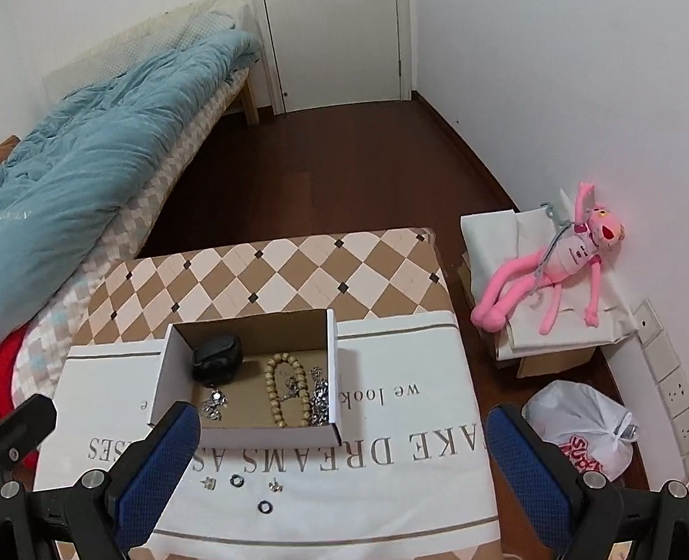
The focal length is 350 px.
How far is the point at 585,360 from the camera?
686mm

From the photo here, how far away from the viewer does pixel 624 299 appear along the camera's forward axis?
598 mm

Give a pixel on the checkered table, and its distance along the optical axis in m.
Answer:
[288,273], 0.473 m

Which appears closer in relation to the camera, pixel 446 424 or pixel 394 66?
pixel 446 424

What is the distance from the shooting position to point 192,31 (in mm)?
1482

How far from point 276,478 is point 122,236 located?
58.3cm

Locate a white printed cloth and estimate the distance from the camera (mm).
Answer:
(401, 485), 276 mm

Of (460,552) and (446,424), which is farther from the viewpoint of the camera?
(446,424)

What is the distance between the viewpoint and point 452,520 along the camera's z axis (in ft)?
0.81

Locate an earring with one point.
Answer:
[275, 484]

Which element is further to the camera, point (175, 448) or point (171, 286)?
point (171, 286)

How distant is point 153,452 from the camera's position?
71 millimetres

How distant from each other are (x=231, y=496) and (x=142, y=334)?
26.6cm

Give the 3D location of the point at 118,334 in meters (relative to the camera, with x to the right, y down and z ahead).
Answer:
(-0.333, 0.073, 0.426)

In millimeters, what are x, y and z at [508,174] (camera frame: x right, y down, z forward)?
(600, -397, 1127)

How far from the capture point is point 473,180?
1411 millimetres

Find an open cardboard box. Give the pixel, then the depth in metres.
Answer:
(331,368), 0.291 metres

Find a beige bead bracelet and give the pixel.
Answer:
(280, 385)

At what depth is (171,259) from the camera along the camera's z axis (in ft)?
1.71

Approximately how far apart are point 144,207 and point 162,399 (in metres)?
0.56

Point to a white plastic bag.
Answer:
[586,429]

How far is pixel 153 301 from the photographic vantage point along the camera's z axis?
1.515ft

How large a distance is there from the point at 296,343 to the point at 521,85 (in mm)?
1052
